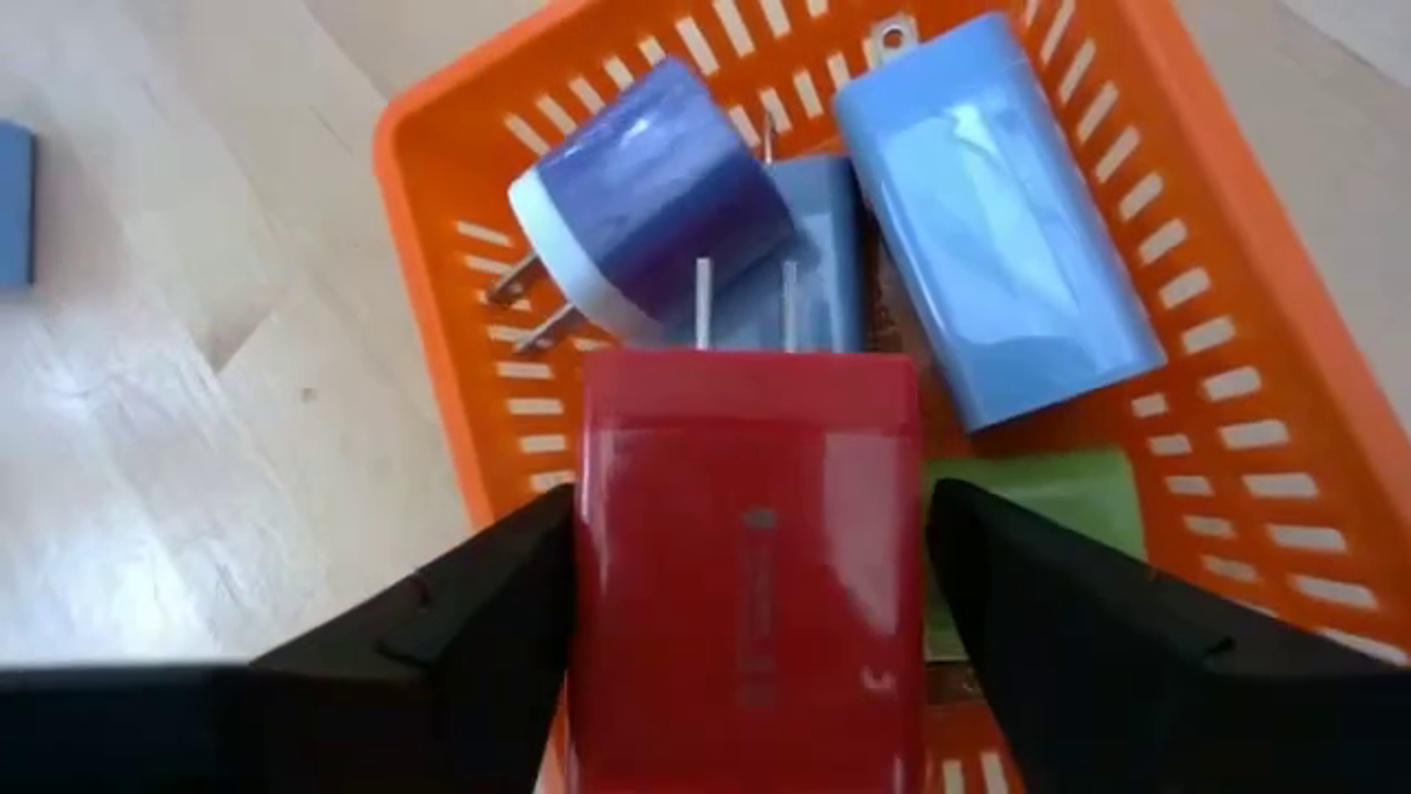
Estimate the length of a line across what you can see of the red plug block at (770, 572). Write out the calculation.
Physical size ≈ 4.1 cm
Edges: (578, 572), (920, 572)
Apparent size = 920 - 578 = 342 px
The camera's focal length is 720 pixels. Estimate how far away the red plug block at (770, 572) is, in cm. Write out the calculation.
Depth = focal length * physical size / apparent size = 720 * 4.1 / 342 = 8.6 cm
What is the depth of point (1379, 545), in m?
0.078
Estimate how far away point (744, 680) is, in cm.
8.3
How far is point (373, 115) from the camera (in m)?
0.194
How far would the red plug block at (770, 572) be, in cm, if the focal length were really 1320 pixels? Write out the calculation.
Depth = focal length * physical size / apparent size = 1320 * 4.1 / 342 = 15.8 cm
